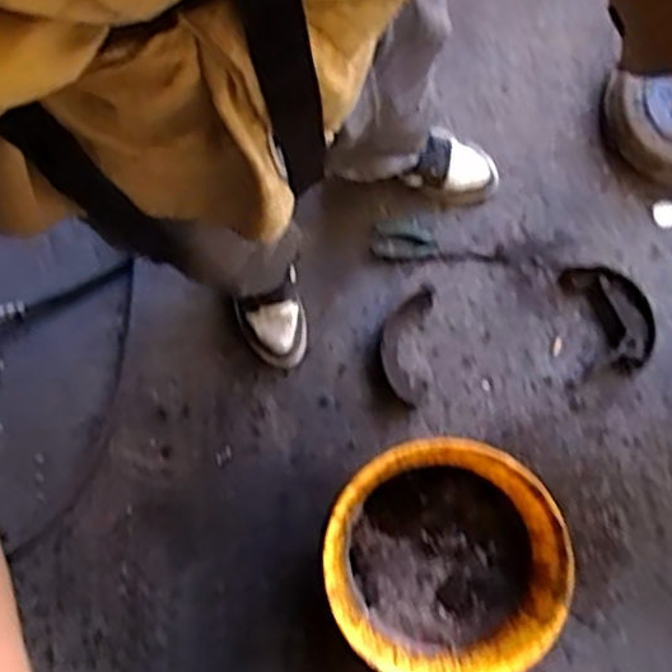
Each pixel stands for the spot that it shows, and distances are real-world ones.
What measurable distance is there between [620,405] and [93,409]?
860 millimetres

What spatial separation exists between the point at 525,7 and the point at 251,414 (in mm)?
829

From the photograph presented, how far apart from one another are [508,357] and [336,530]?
406 mm

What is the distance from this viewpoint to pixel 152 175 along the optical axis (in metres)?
0.537

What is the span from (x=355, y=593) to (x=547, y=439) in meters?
0.398

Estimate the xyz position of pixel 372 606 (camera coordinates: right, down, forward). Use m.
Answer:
(0.055, 0.419, 1.320)

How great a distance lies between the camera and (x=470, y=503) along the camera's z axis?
135.5 cm

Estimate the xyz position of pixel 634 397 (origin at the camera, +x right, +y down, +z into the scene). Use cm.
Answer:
(48.1, 10.0, 141.2)

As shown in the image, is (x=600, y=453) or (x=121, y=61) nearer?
(x=121, y=61)

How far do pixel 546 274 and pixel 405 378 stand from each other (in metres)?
0.291

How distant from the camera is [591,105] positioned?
4.842 feet

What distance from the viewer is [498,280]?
1427mm

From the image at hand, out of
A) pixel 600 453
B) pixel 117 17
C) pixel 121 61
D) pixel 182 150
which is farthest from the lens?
pixel 600 453

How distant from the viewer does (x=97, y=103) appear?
45.0cm

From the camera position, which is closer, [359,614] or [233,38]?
[233,38]

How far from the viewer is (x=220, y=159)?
53.9 centimetres

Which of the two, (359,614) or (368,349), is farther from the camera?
(368,349)

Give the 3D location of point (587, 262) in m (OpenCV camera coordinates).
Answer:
(0.410, -0.119, 1.429)

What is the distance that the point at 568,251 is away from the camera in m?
1.431

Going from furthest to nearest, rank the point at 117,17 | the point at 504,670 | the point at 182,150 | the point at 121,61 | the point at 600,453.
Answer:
the point at 600,453 → the point at 504,670 → the point at 182,150 → the point at 121,61 → the point at 117,17

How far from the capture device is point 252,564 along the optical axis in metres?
1.364

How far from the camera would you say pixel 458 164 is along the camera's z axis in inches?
54.89

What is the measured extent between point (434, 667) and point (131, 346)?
0.690 m
